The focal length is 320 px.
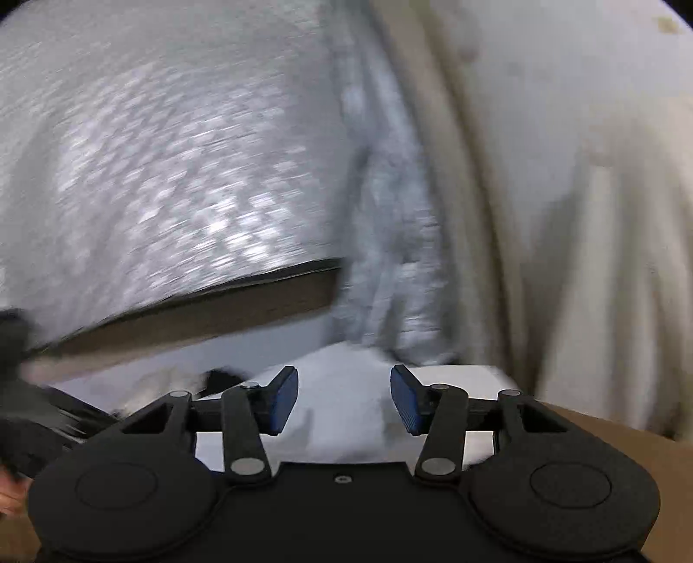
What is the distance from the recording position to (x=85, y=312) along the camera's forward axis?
0.59 m

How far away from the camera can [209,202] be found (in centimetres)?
67.8

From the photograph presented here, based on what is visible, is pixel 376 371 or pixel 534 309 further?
pixel 534 309

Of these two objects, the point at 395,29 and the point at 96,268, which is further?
the point at 395,29

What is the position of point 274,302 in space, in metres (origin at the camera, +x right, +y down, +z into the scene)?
(-0.191, 0.010, 0.898)

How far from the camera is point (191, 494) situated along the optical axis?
45 millimetres

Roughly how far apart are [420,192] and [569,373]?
25.98 inches

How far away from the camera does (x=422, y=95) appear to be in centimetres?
86.9

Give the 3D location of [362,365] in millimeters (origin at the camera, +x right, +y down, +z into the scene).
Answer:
(20, 65, 310)

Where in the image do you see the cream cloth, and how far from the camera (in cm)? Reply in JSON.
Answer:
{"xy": [585, 217], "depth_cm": 55.5}

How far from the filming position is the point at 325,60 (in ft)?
2.70

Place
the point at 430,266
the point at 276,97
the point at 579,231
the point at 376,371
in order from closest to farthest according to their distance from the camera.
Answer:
the point at 376,371, the point at 579,231, the point at 276,97, the point at 430,266

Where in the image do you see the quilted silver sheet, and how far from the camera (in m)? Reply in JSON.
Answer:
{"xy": [165, 143], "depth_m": 0.650}

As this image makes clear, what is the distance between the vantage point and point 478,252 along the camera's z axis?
950 millimetres

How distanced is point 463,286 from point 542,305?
0.31 meters

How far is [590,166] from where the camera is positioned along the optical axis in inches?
20.57

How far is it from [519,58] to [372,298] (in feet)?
3.35

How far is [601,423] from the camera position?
1.216ft

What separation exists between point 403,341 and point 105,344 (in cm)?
86.5

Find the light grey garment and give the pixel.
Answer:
(347, 416)
